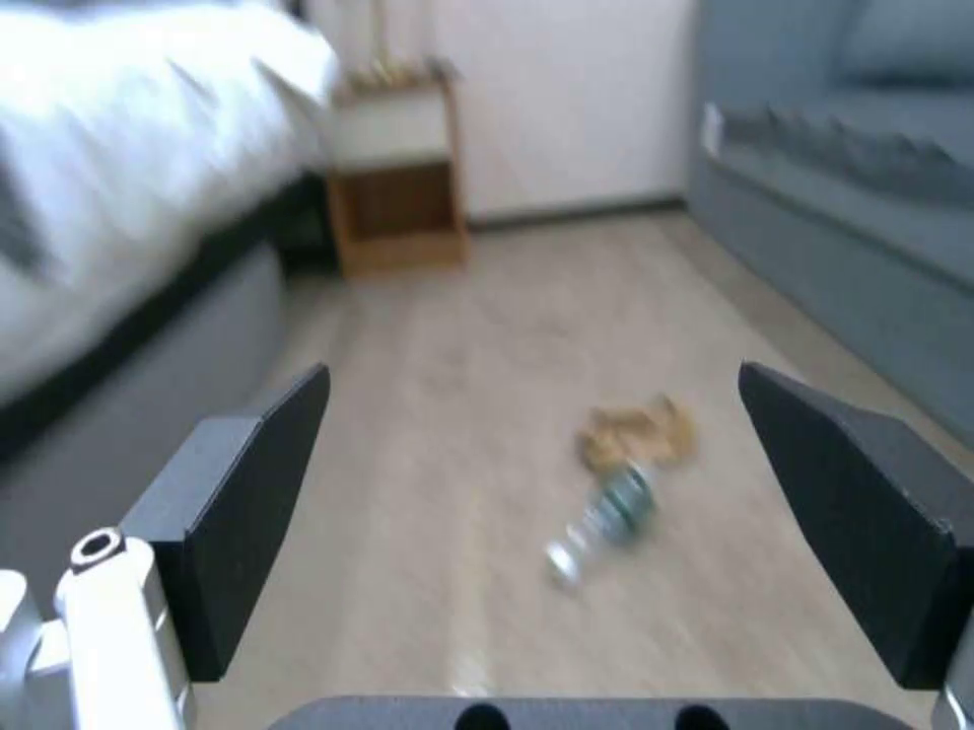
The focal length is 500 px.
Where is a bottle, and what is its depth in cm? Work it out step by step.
Location: (617, 510)
Edges: (584, 512), (625, 544)
Apparent size = √((625 - 584)² + (544 - 512)²) = 52 px
Physical size ≈ 6.7 cm
Depth = focal length × physical size / apparent size = 500 × 6.7 / 52 = 64.4 cm
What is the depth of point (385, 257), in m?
1.620
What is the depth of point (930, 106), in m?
0.980
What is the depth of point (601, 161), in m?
1.830
